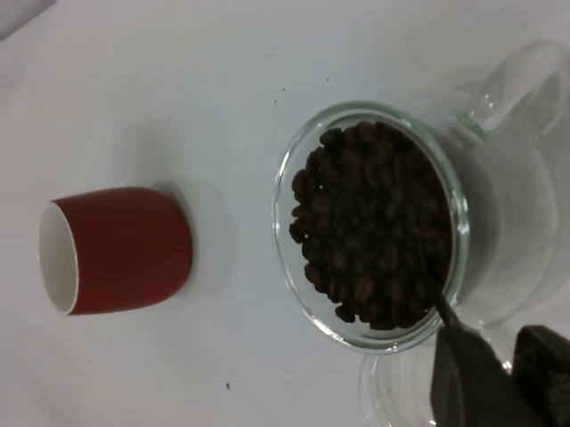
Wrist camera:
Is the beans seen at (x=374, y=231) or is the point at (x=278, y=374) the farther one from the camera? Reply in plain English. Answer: The point at (x=278, y=374), it's more distant.
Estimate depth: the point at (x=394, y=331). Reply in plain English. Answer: 19.1 centimetres.
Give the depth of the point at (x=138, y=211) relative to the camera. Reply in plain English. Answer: 38.7 centimetres, roughly.
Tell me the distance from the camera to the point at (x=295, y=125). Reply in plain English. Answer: The camera is 31.4 centimetres from the point at (x=295, y=125).
